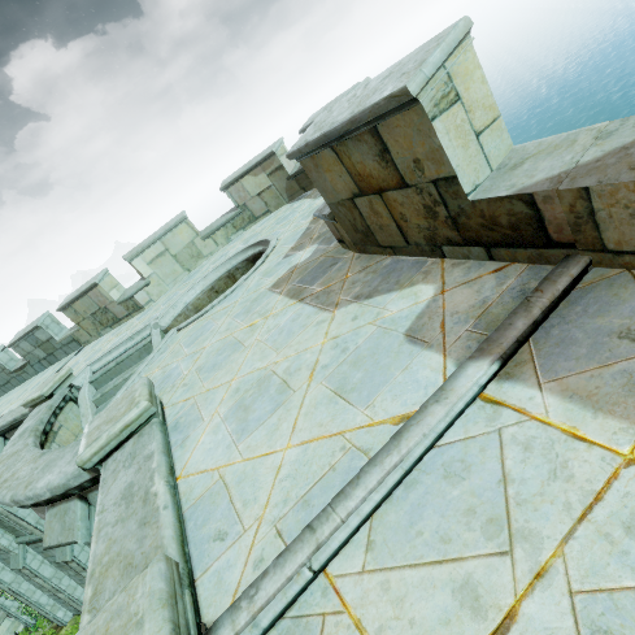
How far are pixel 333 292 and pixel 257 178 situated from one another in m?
8.69

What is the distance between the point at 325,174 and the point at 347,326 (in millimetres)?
1744

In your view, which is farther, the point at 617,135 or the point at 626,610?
the point at 617,135

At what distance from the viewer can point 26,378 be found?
1655cm

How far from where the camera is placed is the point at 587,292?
7.82ft

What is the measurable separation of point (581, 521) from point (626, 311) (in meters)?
1.20

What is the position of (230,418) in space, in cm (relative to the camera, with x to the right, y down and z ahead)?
(-80, 95, 391)

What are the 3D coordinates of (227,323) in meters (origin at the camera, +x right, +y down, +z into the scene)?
(-1.34, 0.10, 6.41)

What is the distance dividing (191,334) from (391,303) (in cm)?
449

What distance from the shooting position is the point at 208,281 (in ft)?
35.9

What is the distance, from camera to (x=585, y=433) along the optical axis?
1.75m

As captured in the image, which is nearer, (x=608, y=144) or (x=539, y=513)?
(x=539, y=513)

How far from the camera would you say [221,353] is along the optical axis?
5.50m

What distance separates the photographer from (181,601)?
209 centimetres

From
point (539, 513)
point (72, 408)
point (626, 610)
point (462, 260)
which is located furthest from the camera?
point (72, 408)

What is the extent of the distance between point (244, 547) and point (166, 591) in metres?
0.52

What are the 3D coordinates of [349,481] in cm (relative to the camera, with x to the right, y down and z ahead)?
(18, 90, 225)

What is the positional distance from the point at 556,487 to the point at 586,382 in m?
0.58

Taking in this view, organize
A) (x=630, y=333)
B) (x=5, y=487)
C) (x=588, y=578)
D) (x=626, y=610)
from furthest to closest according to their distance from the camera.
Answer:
1. (x=5, y=487)
2. (x=630, y=333)
3. (x=588, y=578)
4. (x=626, y=610)

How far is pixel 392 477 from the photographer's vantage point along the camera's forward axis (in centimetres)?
212

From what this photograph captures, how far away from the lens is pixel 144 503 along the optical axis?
330cm

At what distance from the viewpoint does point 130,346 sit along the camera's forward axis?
10.3m

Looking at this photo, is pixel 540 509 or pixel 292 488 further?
pixel 292 488
